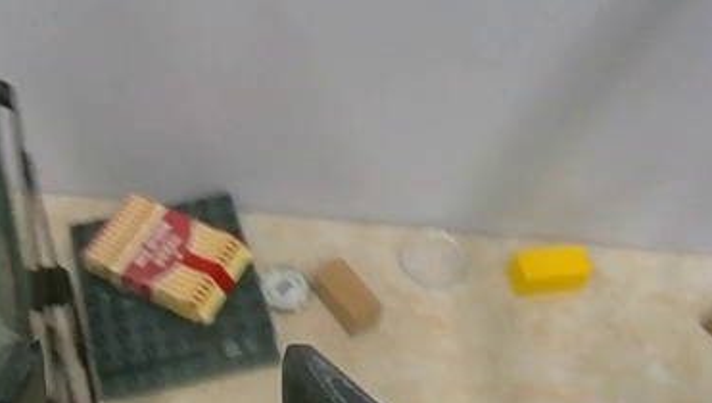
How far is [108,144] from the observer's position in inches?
23.82

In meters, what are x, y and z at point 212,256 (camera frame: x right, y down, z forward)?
(-0.101, 0.038, 0.577)

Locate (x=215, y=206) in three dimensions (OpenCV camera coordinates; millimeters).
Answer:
(-108, 3, 632)

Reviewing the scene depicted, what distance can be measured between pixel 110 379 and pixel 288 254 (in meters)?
0.170

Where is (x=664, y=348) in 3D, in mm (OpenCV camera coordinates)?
(214, 105, 639)

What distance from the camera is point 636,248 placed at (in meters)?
0.691

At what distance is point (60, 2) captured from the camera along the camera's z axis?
1.656ft

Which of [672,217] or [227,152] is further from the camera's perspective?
[672,217]

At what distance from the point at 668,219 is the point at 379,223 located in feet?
0.683

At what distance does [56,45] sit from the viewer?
20.93 inches

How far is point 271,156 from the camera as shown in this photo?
0.616m

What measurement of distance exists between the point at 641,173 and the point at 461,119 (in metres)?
0.137

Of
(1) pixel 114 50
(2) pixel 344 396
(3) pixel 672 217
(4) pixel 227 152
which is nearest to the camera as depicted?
(2) pixel 344 396

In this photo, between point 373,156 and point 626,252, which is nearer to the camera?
point 373,156

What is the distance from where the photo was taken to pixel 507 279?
65.6 cm

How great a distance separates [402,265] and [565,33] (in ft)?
0.677

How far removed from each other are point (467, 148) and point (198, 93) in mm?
191

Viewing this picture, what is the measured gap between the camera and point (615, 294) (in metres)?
0.661

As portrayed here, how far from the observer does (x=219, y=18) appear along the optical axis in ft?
1.704

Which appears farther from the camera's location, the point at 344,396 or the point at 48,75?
the point at 48,75

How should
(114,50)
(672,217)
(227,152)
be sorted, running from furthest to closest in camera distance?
(672,217)
(227,152)
(114,50)

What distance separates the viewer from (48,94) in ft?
1.855

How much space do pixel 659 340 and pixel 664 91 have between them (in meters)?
0.185
